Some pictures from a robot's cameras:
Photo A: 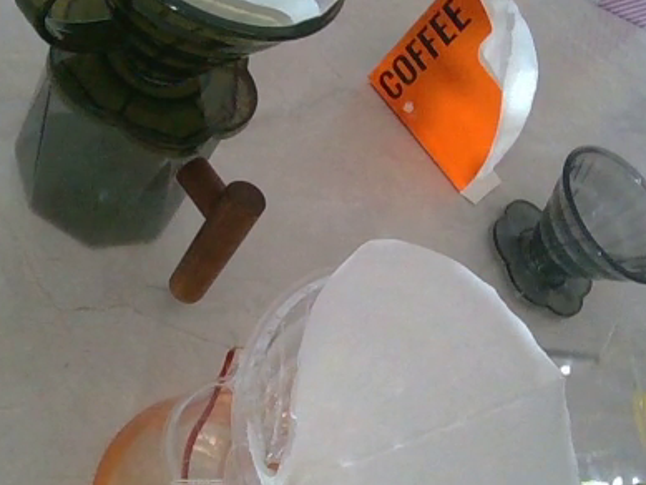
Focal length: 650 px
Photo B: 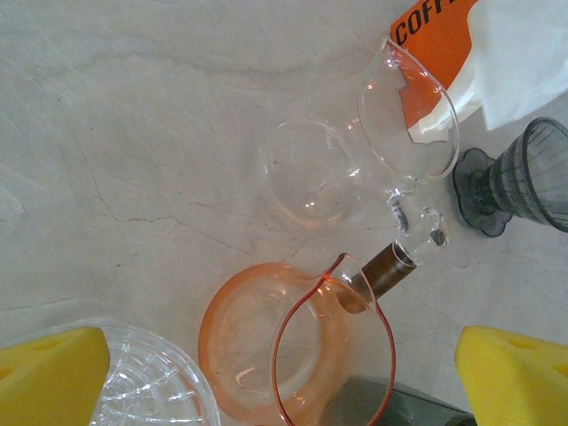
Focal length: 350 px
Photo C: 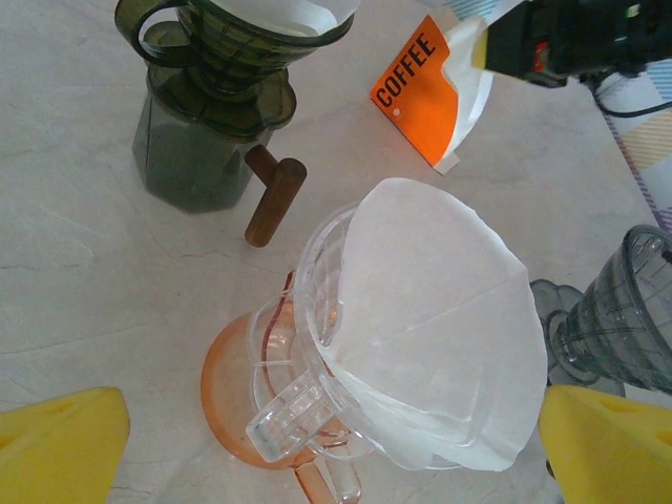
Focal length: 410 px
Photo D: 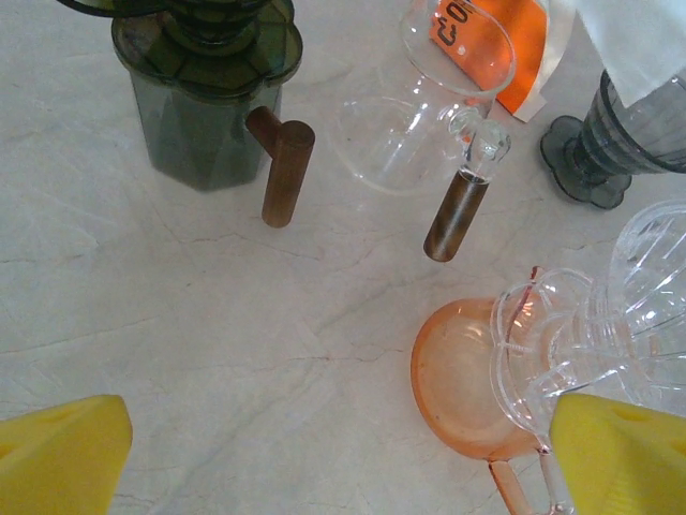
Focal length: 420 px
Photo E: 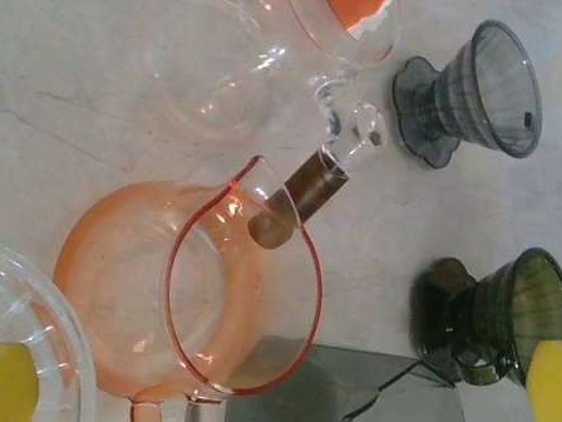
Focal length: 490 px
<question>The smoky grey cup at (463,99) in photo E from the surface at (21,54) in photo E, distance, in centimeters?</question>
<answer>About 27.9 cm, straight-line.</answer>
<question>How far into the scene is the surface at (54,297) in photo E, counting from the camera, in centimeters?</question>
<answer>I'd say 15.2 cm.</answer>
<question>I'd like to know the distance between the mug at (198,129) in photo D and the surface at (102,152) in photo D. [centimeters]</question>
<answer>The distance is about 9.4 cm.</answer>
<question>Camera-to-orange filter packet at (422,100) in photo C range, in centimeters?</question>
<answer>About 43.6 cm from the camera.</answer>
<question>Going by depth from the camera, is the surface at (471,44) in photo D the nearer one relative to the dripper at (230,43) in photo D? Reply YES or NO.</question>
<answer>NO.</answer>
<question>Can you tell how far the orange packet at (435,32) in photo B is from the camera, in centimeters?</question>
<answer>It's roughly 31.1 cm from the lens.</answer>
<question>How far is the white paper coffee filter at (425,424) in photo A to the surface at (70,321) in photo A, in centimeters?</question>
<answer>Roughly 20.9 cm in a straight line.</answer>
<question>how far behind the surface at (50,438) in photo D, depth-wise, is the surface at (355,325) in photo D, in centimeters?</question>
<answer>21.2 cm farther.</answer>
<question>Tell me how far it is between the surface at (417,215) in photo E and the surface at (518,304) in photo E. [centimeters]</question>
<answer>Around 10.0 cm.</answer>
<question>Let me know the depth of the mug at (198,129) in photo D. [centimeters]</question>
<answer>Approximately 22.8 cm.</answer>
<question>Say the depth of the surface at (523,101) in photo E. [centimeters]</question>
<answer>I'd estimate 39.9 cm.</answer>
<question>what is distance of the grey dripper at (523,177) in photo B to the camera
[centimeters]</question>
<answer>It's roughly 28.8 cm from the lens.</answer>
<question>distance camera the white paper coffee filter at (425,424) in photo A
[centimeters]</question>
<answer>Roughly 16.6 cm.</answer>
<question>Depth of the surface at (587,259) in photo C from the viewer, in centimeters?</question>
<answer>54.1 cm.</answer>
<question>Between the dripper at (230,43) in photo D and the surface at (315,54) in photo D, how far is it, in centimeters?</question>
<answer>Straight line: 16.3 cm.</answer>
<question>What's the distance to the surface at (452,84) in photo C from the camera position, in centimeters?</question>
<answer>I'd say 40.8 cm.</answer>
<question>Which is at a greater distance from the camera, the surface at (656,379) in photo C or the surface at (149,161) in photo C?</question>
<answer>the surface at (149,161) in photo C</answer>
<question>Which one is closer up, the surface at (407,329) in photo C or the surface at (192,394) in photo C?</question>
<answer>Closer: the surface at (407,329) in photo C</answer>
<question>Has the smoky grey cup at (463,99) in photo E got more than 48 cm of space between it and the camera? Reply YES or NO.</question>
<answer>NO.</answer>
